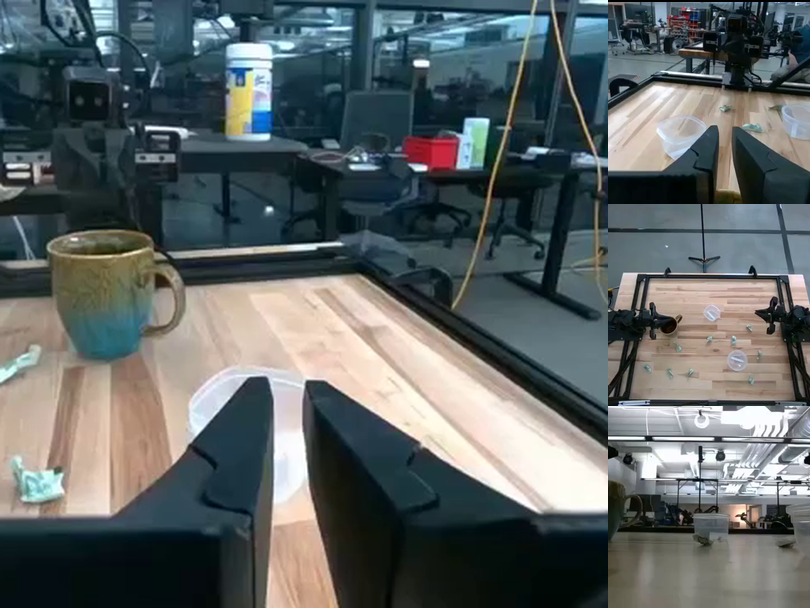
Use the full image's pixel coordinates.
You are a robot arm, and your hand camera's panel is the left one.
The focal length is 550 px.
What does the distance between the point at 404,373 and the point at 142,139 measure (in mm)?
359

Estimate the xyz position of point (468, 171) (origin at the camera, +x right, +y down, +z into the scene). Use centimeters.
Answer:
(76.0, -62.1, 265.4)

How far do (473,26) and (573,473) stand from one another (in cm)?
403.5

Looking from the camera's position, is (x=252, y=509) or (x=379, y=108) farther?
(x=379, y=108)

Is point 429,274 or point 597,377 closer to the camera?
point 429,274

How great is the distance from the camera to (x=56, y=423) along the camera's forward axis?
423 millimetres

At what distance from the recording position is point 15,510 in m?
0.328

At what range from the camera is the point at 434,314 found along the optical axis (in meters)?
0.663

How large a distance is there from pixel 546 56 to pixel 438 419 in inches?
160.61

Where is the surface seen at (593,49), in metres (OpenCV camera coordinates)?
(2.031, -1.801, 4.093)

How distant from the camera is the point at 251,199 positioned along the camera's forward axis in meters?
3.787

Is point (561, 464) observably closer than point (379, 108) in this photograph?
Yes

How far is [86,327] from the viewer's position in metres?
0.501

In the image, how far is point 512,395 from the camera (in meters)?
0.503

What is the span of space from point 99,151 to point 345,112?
3.093 metres

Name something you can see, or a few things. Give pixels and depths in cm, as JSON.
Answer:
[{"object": "mug", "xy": [106, 291], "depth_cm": 48.4}]

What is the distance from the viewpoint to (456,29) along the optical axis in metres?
3.781

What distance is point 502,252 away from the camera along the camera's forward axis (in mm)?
3897
